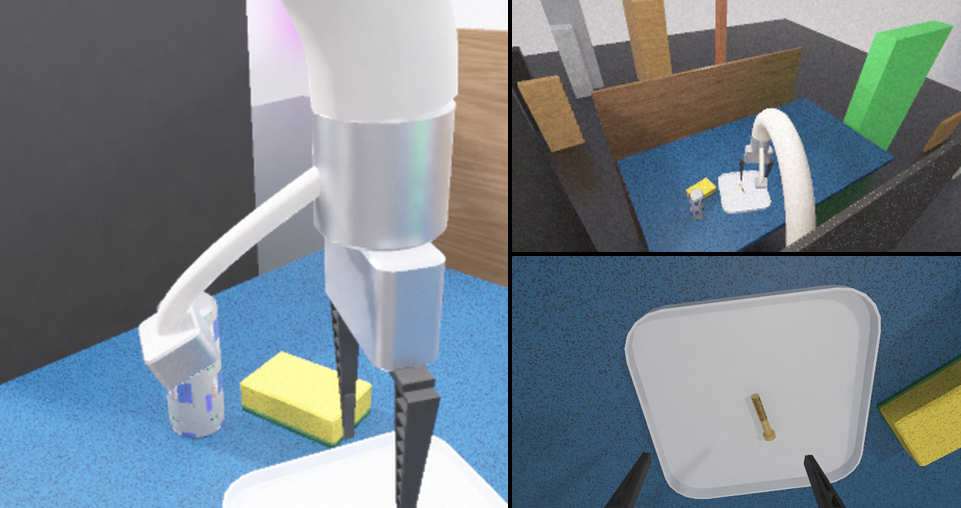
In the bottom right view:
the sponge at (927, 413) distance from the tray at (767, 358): 147 mm
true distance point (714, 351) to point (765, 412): 76 mm
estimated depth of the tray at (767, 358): 227 mm
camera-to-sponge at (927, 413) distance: 226 mm
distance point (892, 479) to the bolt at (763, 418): 192 mm
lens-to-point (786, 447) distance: 275 mm
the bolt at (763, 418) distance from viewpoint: 244 mm
